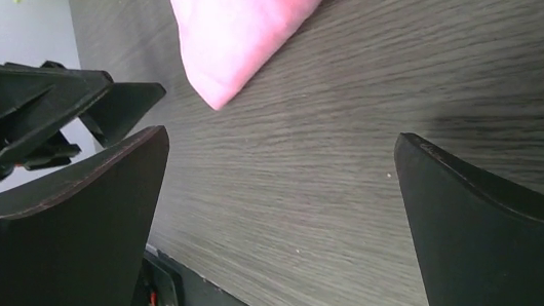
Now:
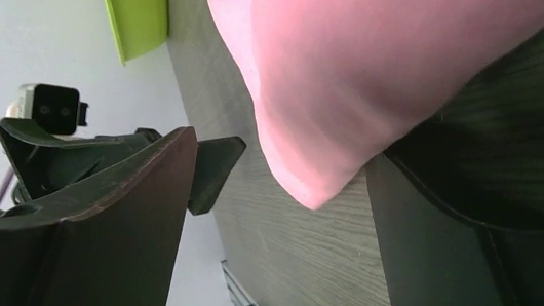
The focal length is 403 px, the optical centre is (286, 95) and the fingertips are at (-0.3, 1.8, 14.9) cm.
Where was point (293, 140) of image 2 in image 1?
[218, 41]
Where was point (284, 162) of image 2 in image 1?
[203, 65]
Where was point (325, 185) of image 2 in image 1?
[233, 78]
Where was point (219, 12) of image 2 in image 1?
out of view
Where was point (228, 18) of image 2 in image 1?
out of view
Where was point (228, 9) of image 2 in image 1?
out of view
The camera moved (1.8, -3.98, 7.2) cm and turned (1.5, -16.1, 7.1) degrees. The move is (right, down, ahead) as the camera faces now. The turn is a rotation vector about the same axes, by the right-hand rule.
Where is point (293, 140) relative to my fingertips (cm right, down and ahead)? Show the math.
Match in image 1: (218, 41)
Lens distortion: small
Without the rotation = (218, 41) rotated by (-1.5, 16.1, -7.1) degrees = (326, 54)
Parallax in y = 54 - 140 = -86 px
Pixels from centre = 54 - 95 = -41 px
Depth = (focal length × move down - pixels from centre × move ahead) / parallax = (403 × (-3.98) - (-41) × 7.2) / (-86) = (-1603.94 - (-295.2)) / (-86) = -1308.74 / (-86) = 15.2 cm
Right of the camera = (x - centre x) × depth / focal length = (293 - 286) × 15.2 / 403 = 0.3 cm
Down from the camera = (y - centre y) × depth / focal length = (140 - 95) × 15.2 / 403 = 1.7 cm
From the fingertips = (right, down, depth) - fingertips = (0.3, 1.7, 15.2) - (-0.3, 1.8, 14.9) = (0.6, -0.1, 0.3) cm
Between the fingers? yes
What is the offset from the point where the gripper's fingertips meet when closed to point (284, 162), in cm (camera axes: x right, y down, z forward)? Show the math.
Match in image 1: (203, 65)
Lens distortion: small
Without the rotation = (203, 65) rotated by (-1.5, 16.1, -7.1) degrees = (315, 79)
Parallax in y = 79 - 162 = -83 px
Pixels from centre = 79 - 95 = -16 px
Depth = (focal length × move down - pixels from centre × move ahead) / parallax = (403 × (-3.98) - (-16) × 7.2) / (-83) = (-1603.94 - (-115.2)) / (-83) = -1488.74 / (-83) = 17.9 cm
Right of the camera = (x - centre x) × depth / focal length = (284 - 286) × 17.9 / 403 = -0.1 cm
Down from the camera = (y - centre y) × depth / focal length = (162 - 95) × 17.9 / 403 = 3.0 cm
From the fingertips = (right, down, depth) - fingertips = (-0.1, 3.0, 17.9) - (-0.3, 1.8, 14.9) = (0.2, 1.2, 3.0) cm
Between the fingers? no
